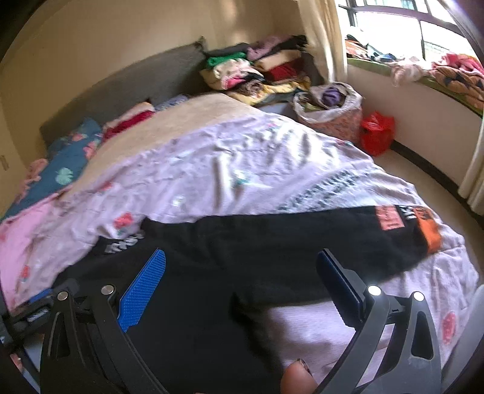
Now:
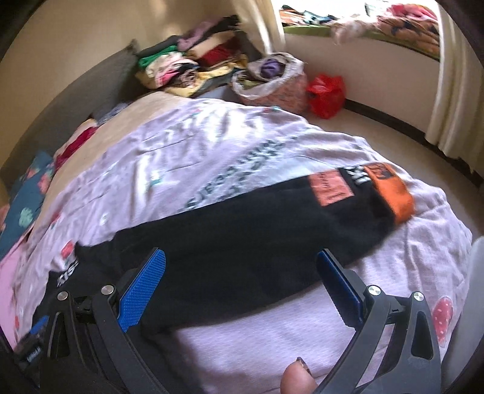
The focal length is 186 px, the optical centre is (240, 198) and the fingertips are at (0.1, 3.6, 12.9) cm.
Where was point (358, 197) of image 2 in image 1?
[407, 228]
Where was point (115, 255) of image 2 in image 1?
[199, 238]
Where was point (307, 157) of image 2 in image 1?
[375, 192]
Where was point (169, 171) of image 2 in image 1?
[257, 175]
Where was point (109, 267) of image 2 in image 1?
[190, 247]
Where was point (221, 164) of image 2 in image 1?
[308, 181]
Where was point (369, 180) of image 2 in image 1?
[415, 218]
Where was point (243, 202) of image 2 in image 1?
[329, 216]
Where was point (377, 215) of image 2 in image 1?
[417, 244]
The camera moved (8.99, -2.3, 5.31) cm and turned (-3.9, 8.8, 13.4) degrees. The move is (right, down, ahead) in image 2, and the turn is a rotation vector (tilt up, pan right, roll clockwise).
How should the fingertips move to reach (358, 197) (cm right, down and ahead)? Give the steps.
Match in image 1: (407, 228)
Lens distortion: too large to triangulate
Estimated depth ≈ 17.9 cm
Right of the camera ≈ 13.3 cm
Down from the camera ≈ -0.2 cm
Offset = (right, down, depth) − fingertips = (13.3, -0.2, 17.9) − (0.1, 3.6, 12.9) = (13.2, -3.8, 5.0) cm
Between the fingers? no
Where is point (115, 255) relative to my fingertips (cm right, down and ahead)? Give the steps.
Match in image 1: (199, 238)
Lens distortion: too large to triangulate
Estimated depth ≈ 21.0 cm
Right of the camera ≈ -17.7 cm
Down from the camera ≈ 8.0 cm
Offset = (right, down, depth) − fingertips = (-17.7, 8.0, 21.0) − (0.1, 3.6, 12.9) = (-17.8, 4.4, 8.1) cm
Between the fingers? no
